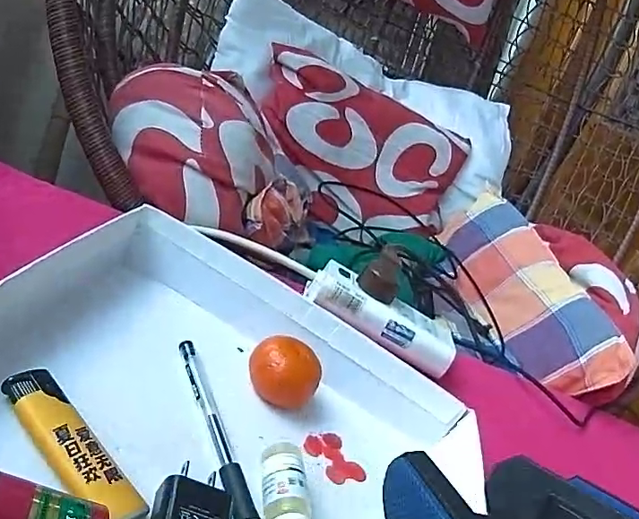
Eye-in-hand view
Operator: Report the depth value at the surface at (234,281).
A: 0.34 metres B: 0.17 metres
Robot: A
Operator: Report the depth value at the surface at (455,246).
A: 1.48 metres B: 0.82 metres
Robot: B
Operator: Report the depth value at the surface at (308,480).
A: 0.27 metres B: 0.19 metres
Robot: A
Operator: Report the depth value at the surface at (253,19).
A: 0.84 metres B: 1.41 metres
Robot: A
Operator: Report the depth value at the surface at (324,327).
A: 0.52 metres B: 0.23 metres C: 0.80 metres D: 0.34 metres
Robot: D
